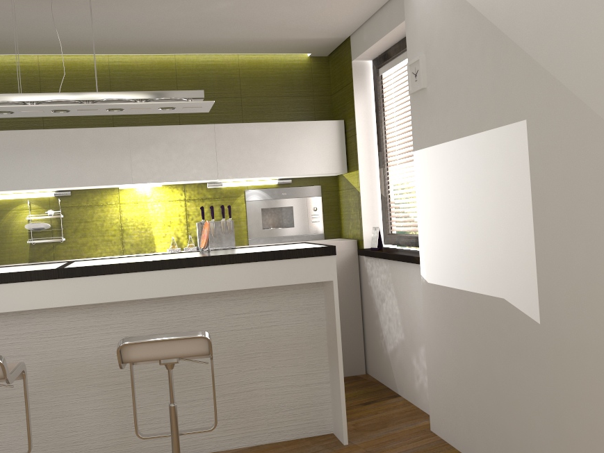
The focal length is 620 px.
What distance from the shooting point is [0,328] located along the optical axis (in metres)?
3.23

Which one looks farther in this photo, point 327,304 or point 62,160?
point 62,160

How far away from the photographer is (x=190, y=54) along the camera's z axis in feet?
16.6

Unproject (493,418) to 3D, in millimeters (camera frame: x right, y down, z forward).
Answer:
(913, 918, 2945)

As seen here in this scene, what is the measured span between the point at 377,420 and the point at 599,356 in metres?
1.90

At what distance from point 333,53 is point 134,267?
2.86 m

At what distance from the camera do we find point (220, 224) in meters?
4.97

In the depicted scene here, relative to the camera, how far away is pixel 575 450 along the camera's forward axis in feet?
7.79

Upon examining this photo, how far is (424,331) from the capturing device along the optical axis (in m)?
3.89

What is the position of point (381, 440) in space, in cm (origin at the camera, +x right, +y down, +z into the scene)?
(45, 123, 352)

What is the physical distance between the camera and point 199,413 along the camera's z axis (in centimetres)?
349

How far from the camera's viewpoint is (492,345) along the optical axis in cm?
291

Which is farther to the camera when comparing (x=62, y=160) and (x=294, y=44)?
(x=294, y=44)

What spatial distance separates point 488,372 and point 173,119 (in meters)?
3.24

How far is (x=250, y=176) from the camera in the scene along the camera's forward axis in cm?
485

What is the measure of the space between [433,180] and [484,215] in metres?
0.54

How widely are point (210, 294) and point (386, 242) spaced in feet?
5.79

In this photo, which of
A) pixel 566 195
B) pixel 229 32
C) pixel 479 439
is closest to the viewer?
pixel 566 195

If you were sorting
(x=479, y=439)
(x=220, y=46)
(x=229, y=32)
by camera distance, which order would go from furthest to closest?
(x=220, y=46) > (x=229, y=32) > (x=479, y=439)

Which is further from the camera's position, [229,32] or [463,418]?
[229,32]

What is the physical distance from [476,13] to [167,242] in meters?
3.09

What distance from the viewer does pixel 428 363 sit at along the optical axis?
3595 millimetres

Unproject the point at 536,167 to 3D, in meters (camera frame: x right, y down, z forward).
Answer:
(0.94, -0.24, 2.49)
